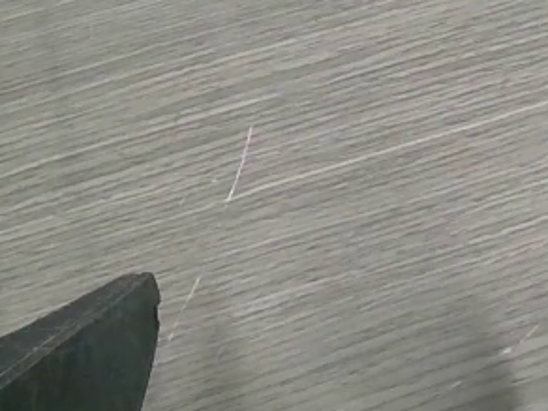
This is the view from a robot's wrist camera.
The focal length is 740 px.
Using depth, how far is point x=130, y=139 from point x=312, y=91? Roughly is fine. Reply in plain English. Roughly 59 mm.
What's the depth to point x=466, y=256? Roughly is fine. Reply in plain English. 205 mm from the camera.
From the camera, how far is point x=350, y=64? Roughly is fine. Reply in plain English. 242 mm.
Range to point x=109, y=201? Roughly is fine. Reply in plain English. Roughly 227 mm.
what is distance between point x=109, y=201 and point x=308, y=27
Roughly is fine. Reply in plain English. My estimate is 88 mm.
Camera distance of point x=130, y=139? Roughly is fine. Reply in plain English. 238 mm, roughly.
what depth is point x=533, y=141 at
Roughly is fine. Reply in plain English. Estimated at 220 mm.
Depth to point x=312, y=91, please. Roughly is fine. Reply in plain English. 239 mm from the camera.
